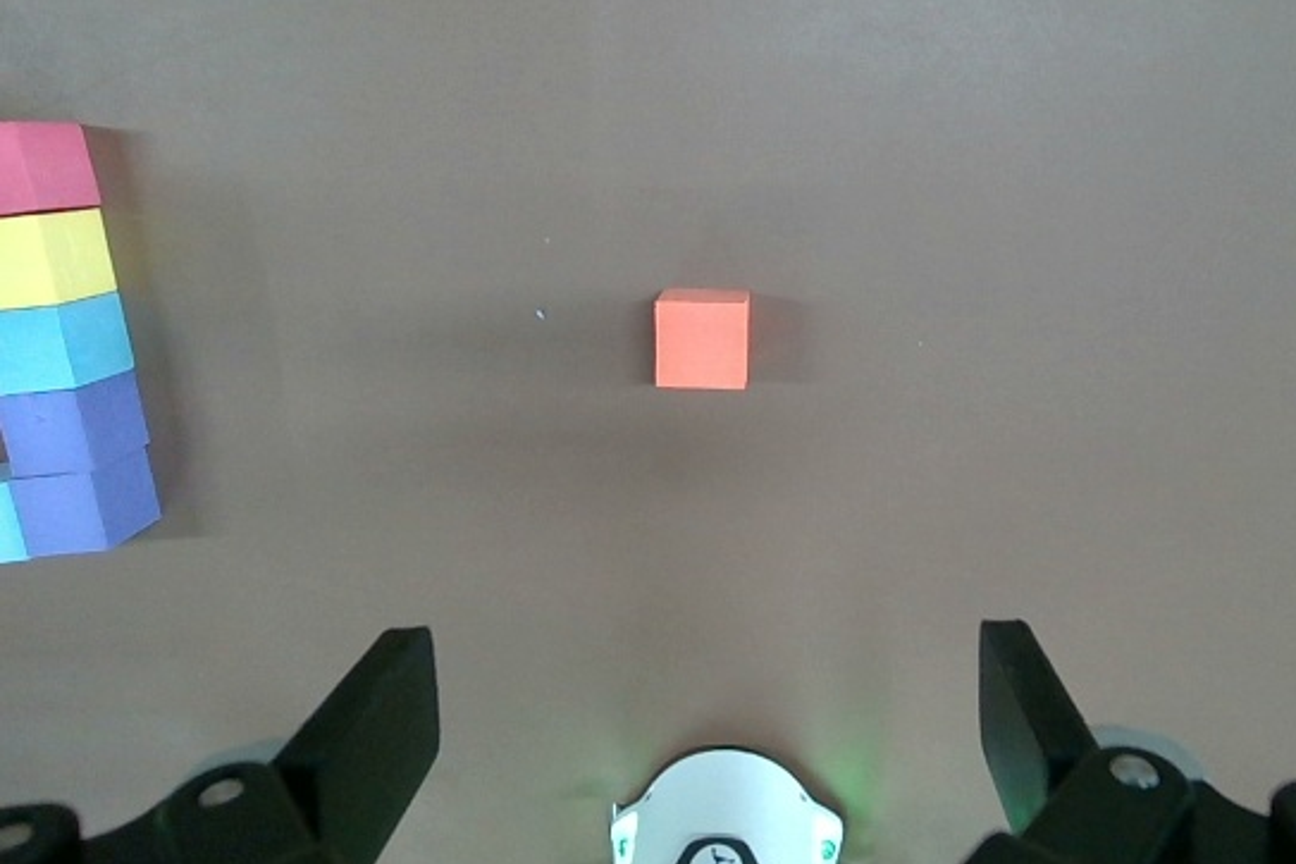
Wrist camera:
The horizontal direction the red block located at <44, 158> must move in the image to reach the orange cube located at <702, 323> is right.
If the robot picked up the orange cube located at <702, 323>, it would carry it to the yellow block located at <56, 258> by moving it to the left in the frame.
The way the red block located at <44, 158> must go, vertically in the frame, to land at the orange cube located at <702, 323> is down.
